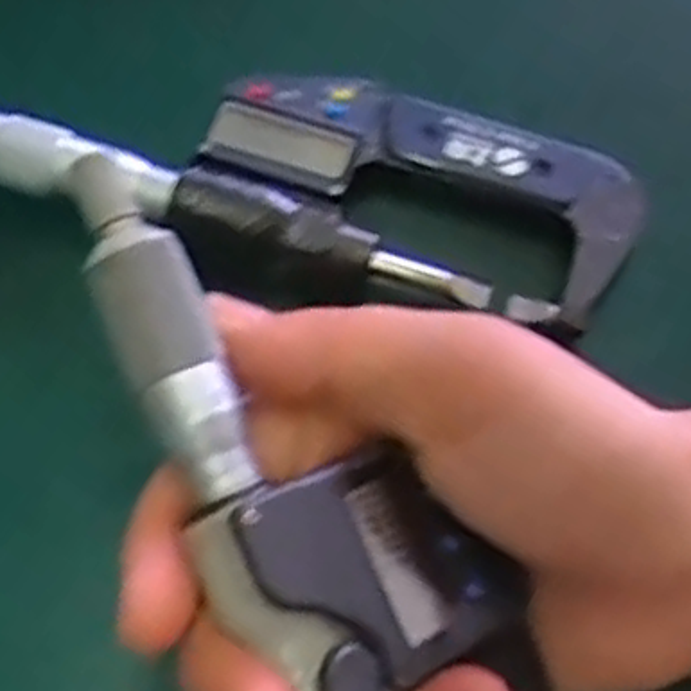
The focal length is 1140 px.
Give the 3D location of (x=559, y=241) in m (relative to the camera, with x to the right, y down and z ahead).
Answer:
(0.054, -0.026, 0.293)

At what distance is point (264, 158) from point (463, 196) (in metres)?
0.05

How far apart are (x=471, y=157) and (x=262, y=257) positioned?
0.06 metres

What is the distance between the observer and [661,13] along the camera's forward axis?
0.37 metres

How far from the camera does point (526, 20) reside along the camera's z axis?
1.263 feet

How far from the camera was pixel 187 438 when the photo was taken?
0.20 meters

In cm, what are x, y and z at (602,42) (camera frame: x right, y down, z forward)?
(8.5, -10.0, 38.6)

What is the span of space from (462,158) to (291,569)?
13.6 centimetres

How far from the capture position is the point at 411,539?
21.1 centimetres

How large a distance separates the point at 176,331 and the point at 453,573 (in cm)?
6.8

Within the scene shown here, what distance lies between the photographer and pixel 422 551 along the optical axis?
21.1cm

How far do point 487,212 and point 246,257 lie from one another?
0.06 metres

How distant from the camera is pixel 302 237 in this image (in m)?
0.28

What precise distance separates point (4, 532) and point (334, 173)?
0.393ft

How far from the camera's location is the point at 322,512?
0.651 ft

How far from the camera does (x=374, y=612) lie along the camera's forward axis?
0.20 metres

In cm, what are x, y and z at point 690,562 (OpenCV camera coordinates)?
(6.2, 3.9, 20.7)

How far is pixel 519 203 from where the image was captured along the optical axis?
291 millimetres
